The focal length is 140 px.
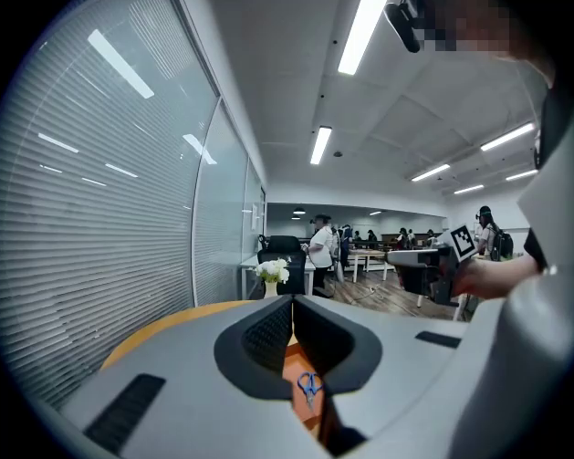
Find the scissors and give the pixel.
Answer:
[310,388]

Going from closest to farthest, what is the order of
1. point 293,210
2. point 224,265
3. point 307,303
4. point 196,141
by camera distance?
point 307,303 → point 196,141 → point 224,265 → point 293,210

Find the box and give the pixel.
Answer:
[293, 359]

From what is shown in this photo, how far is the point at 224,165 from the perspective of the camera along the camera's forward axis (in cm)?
122.7

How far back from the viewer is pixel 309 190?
4.09m

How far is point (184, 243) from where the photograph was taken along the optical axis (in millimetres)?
752

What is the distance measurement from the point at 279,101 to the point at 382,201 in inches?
166.27

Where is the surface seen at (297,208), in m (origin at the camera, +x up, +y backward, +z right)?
(0.811, -5.251, 0.387)

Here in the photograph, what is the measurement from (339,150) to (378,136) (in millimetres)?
1169

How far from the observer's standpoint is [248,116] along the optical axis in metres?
1.69

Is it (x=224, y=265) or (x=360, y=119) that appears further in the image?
(x=360, y=119)

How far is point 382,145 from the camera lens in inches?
120.87

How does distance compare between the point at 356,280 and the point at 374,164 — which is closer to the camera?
the point at 356,280

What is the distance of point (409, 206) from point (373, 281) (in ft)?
11.00

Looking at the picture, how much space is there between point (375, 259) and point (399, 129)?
443.2 cm

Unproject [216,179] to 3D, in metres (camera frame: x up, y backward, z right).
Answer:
(0.450, -1.114, -0.627)

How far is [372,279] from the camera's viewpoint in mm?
3203

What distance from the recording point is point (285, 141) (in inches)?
127.55

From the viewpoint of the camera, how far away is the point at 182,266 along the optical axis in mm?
730
